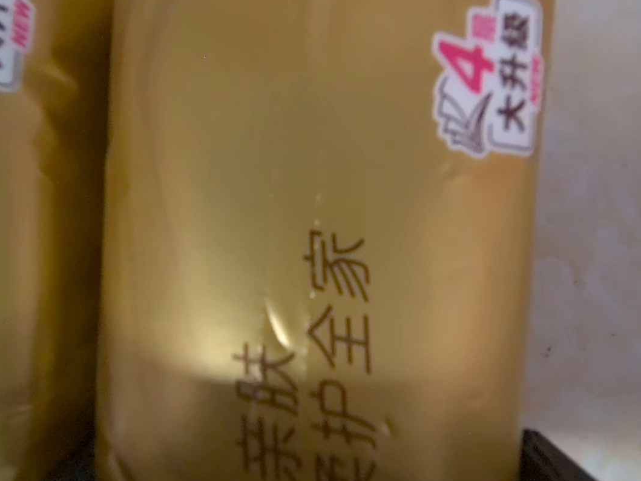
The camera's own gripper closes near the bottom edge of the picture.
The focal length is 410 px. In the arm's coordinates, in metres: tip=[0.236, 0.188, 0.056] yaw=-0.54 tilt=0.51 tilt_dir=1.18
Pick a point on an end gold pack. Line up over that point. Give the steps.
End gold pack: pixel (310, 192)
Spot straight below the gripper: (312, 468)
Gap right in the image ≈ 0.002 m
Gap up in the image ≈ 0.056 m
Image right, in the arm's axes = (cos(yaw), sin(yaw)) = (cos(-0.54), sin(-0.54)) = (0.858, -0.514)
Image up, in the arm's axes = (-sin(yaw), cos(yaw)) = (0.514, 0.858)
Move = gap right × image right + gap up × image up = 0.002 × (0.858, -0.514) + 0.056 × (0.514, 0.858) = (0.030, 0.047) m
New position = tip + move = (0.236, 0.188) + (0.030, 0.047) = (0.266, 0.235) m
Length of the move = √(0.030² + 0.047²) = 0.056 m
Lined up before the move (within 0.02 m)? 0.056 ≥ 0.02, so no
